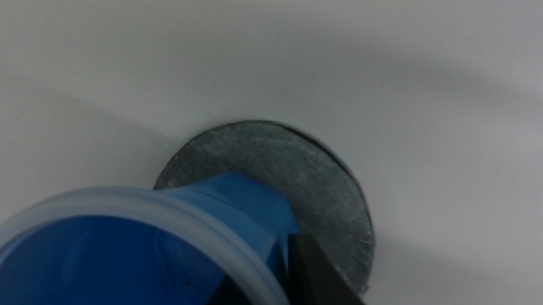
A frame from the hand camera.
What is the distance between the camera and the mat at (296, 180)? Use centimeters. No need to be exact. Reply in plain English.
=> The distance from the camera to the mat at (296, 180) comes out to 18 cm.
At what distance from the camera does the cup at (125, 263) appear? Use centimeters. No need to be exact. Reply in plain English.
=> Seen from the camera, the cup at (125, 263) lies at a depth of 16 cm.
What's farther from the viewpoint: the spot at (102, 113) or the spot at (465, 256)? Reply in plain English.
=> In terms of distance to the camera, between the spot at (102, 113) and the spot at (465, 256) the larger belongs to the spot at (102, 113).
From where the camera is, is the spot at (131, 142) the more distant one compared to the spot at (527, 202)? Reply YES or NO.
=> YES
